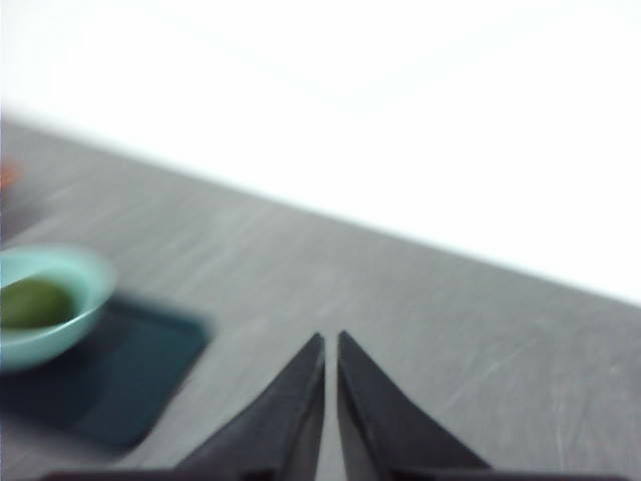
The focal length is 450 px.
Which one's further back, the point at (547,428) or the point at (604,338)?
Answer: I think the point at (604,338).
Give a pixel on the bowl, and its distance along the optical axis in centimeters. Answer 'missing' if you can't see it.
Answer: (63,319), 38 cm
Give a pixel on the avocado, and its distance along the optical axis in centimeters. Answer 'missing' if you can't see it.
Answer: (32,302), 37 cm
I'd like the distance from the camera to the point at (442,377). Round it.
Answer: Approximately 50 cm.
